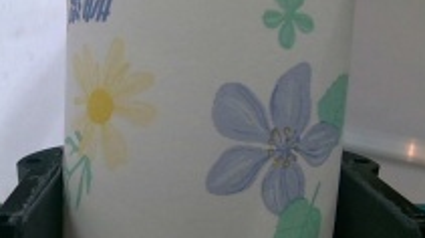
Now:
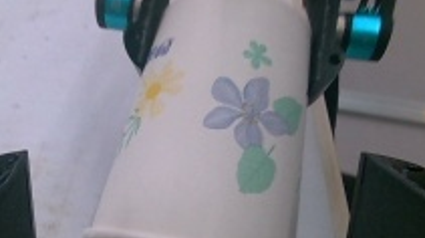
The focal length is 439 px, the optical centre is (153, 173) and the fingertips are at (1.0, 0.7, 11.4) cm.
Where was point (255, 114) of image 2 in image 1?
[292, 143]
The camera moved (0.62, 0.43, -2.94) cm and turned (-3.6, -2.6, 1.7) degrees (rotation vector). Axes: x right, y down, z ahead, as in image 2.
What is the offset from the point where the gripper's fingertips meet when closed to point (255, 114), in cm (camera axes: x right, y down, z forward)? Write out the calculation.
Same point in image 1: (292, 143)
Lens distortion: small
Without the rotation = (292, 143) rotated by (3.6, 2.6, -1.7) degrees = (314, 110)
Disparity in x = 314 - 255 = 59 px
Pixels from centre = 314 - 153 = 161 px
Depth = (focal length * move right - pixels from centre * move ahead) / disparity = (439 * 0.62 - 161 * (-2.94)) / 59 = (272.18 - (-473.34)) / 59 = 745.52 / 59 = 12.6 cm
Right of the camera = (x - centre x) * depth / focal length = (255 - 153) * 12.6 / 439 = 2.9 cm
Down from the camera = (y - centre y) * depth / focal length = (114 - 173) * 12.6 / 439 = -1.7 cm
From the fingertips = (right, down, depth) - fingertips = (2.9, -1.7, 12.6) - (1.0, 0.7, 11.4) = (1.9, -2.4, 1.2) cm
Is that point where the fingertips would close? no
